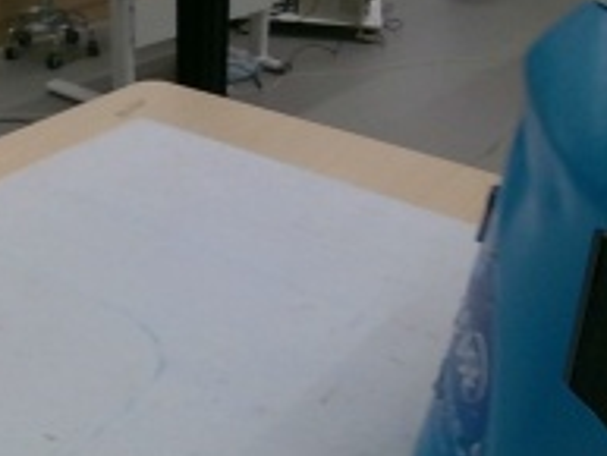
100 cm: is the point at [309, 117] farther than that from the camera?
Yes.
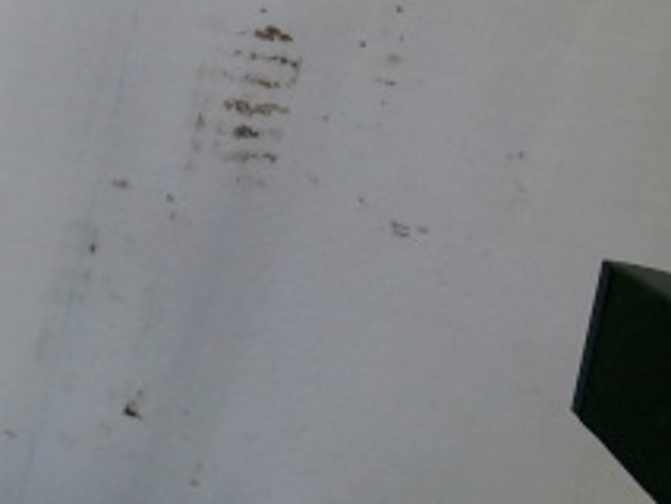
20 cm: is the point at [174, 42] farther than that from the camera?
Yes.
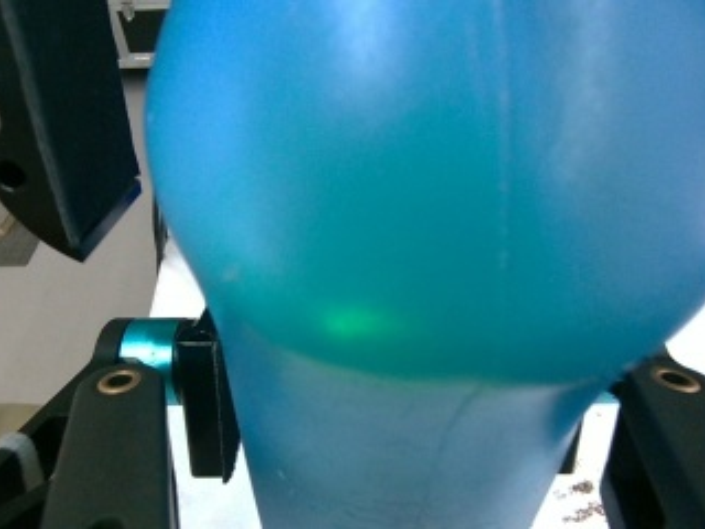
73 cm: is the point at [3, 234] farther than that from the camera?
Yes.
